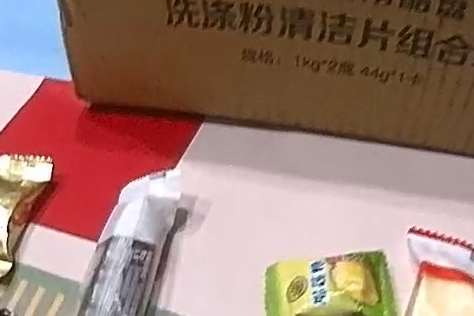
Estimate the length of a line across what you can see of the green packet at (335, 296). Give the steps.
Real size ≈ 4.3 cm
Opposite edges: (265, 300), (394, 293)
Apparent size = √((394 - 265)² + (300 - 293)²) = 129 px
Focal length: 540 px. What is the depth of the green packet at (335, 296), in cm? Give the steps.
Distance = focal length × real size / apparent size = 540 × 4.3 / 129 = 18.0 cm
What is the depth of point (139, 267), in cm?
17.3
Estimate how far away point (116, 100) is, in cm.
23.4
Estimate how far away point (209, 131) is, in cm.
23.6
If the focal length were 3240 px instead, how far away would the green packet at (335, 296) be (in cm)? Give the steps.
Distance = focal length × real size / apparent size = 3240 × 4.3 / 129 = 108.0 cm
